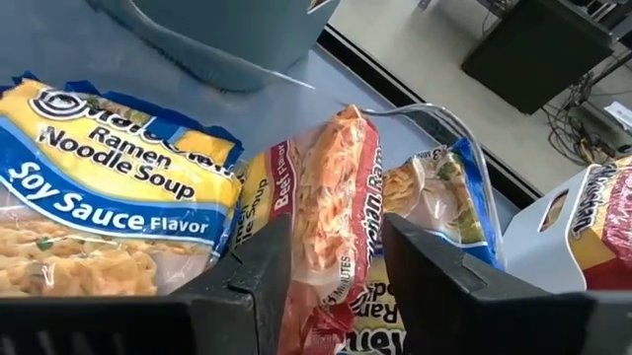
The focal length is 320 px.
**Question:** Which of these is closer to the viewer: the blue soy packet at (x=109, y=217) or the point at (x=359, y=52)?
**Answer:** The blue soy packet at (x=109, y=217).

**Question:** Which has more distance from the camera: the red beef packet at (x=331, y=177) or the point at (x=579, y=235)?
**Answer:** The point at (x=579, y=235).

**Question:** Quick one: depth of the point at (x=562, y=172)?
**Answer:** About 199 cm.

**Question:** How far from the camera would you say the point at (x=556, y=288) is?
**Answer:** About 21 cm.

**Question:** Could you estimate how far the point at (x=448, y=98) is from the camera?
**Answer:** About 199 cm.

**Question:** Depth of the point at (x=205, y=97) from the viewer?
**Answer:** About 27 cm.

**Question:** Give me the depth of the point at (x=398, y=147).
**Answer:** About 32 cm.

